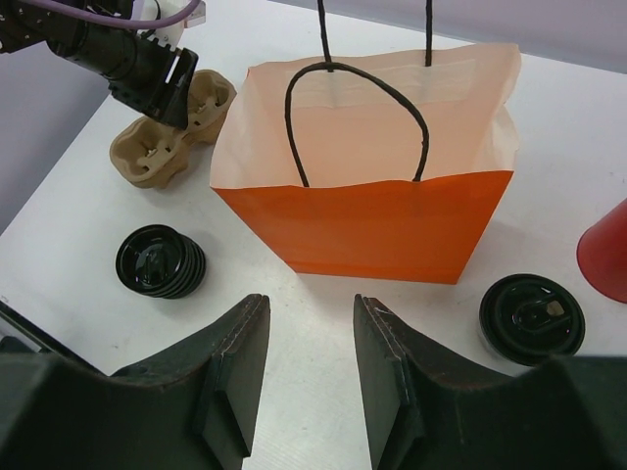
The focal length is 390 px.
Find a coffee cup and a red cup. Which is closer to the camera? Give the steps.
Coffee cup: at (531, 317), depth ≈ 35.2 cm
Red cup: at (609, 257), depth ≈ 39.8 cm
Compare the depths: 35.2 < 39.8
Answer: coffee cup
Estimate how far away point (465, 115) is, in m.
0.328
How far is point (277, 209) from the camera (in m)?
0.301
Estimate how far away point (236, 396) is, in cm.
8.5
